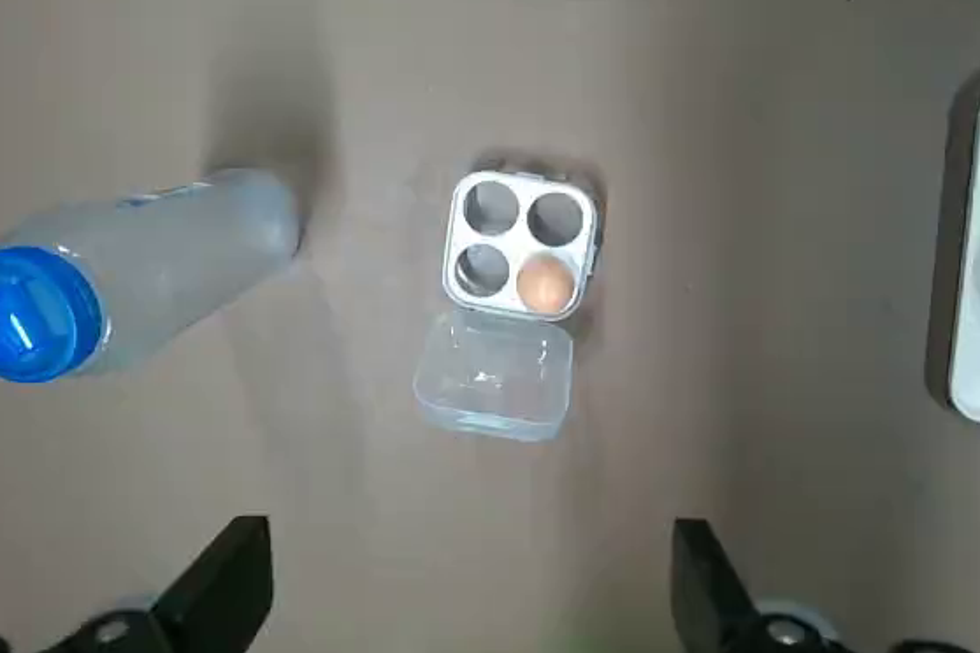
After setting the jaws for the egg carton at pixel (511, 218) and then reaching for the brown egg at pixel (547, 285), is the jaw gap too narrow or too wide?
too wide
If a gripper carried one of them right in front of its camera, which would leave more of the scene visible, the egg carton at pixel (511, 218) or the brown egg at pixel (547, 285)?
the brown egg
